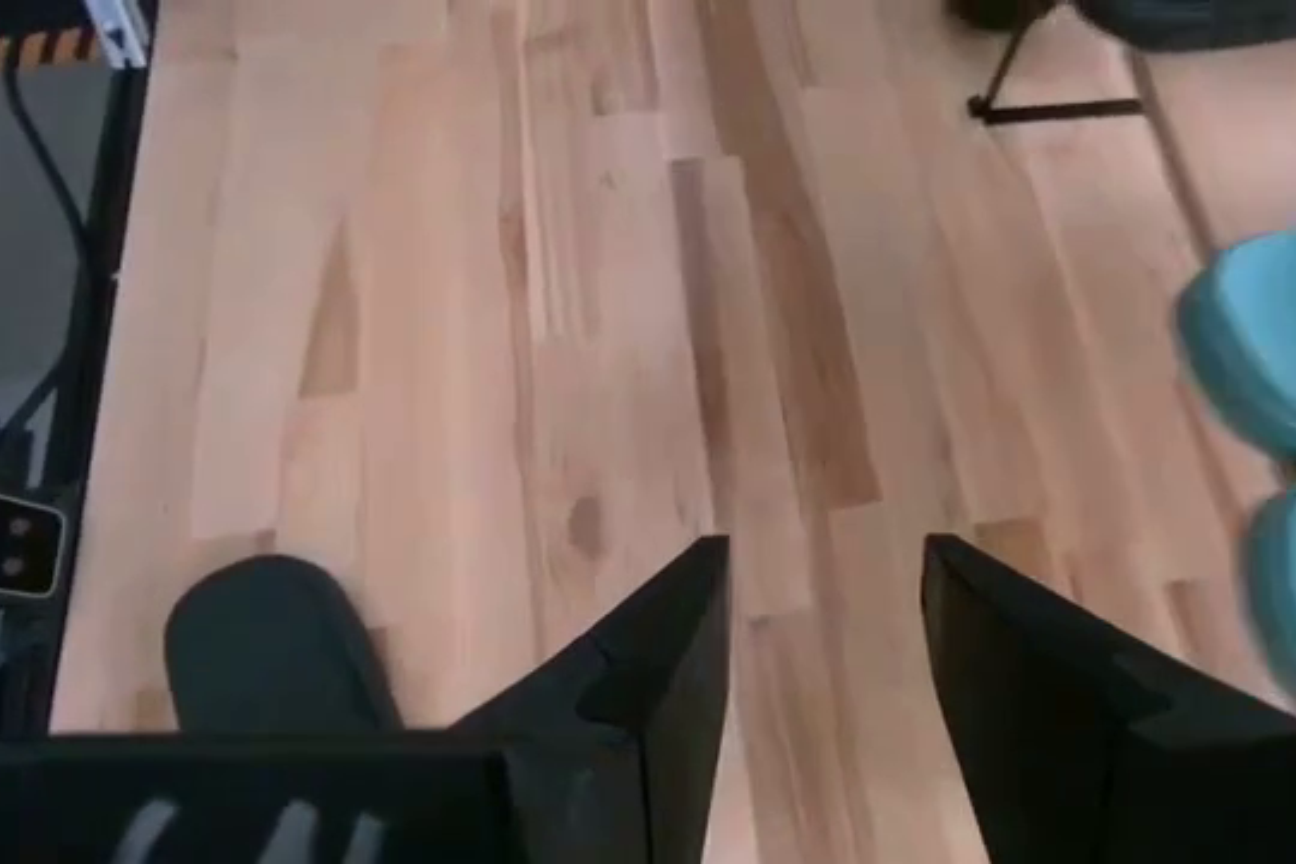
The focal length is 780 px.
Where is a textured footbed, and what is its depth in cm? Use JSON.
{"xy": [277, 673], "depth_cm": 33.5}
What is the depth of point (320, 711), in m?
0.33
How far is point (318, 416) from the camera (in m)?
0.41
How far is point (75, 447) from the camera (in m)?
0.40
